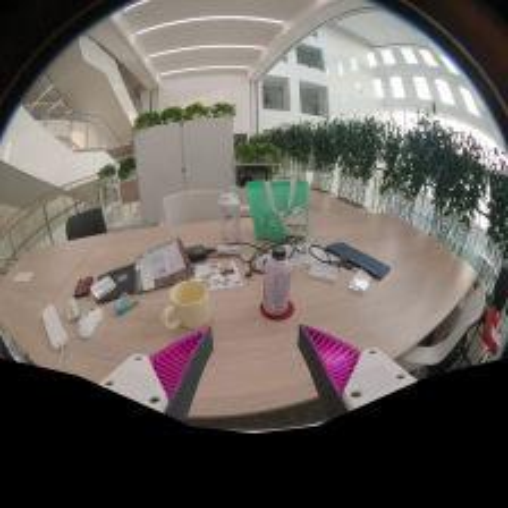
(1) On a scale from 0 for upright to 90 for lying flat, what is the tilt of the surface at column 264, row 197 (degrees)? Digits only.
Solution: 1
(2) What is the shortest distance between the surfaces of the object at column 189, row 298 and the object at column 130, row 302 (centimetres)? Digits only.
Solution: 12.5
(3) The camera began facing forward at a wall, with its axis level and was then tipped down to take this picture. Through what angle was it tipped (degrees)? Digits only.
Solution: 29
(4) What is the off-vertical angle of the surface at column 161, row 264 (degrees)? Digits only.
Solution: 76
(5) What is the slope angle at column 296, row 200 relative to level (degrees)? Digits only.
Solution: 85
